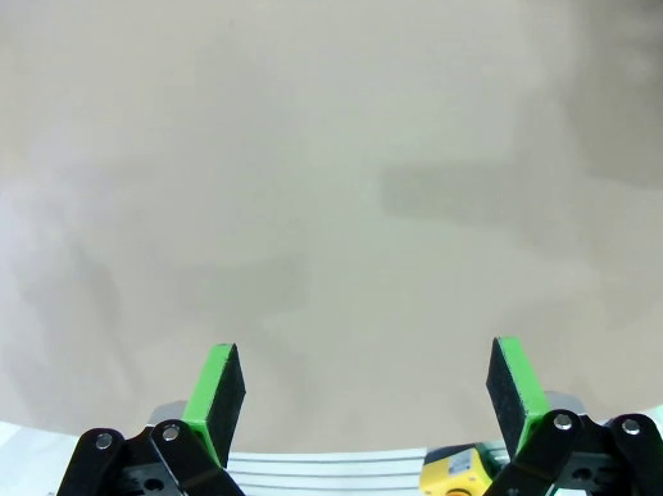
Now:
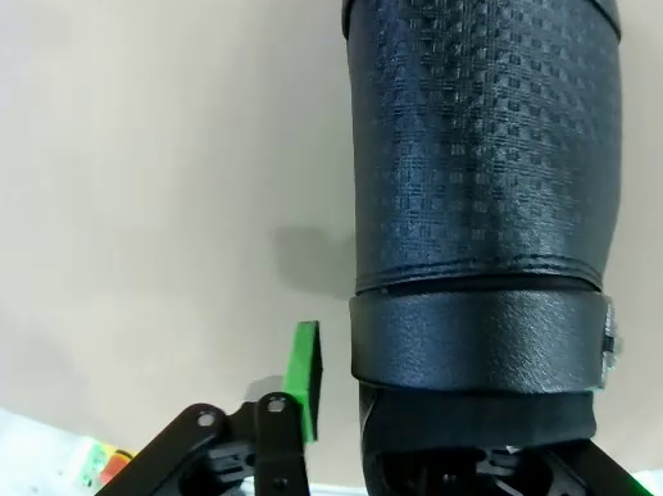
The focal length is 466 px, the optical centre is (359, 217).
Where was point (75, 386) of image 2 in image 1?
[77, 398]
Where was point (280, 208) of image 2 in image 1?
[106, 277]
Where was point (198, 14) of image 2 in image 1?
[56, 202]
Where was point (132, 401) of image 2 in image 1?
[101, 401]
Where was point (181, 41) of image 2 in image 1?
[56, 214]
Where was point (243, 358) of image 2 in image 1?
[126, 359]
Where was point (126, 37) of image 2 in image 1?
[41, 215]
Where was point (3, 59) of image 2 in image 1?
[6, 228]
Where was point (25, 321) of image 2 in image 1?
[46, 360]
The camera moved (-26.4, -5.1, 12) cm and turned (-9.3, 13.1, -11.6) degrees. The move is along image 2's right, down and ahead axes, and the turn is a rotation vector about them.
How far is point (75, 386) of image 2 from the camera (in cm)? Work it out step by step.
Match in image 1: (77, 398)
Lens distortion: too large to triangulate
Depth: about 26.3 cm
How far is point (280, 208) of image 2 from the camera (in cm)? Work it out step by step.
Match in image 1: (106, 277)
Lens distortion: too large to triangulate
Depth: about 18.1 cm
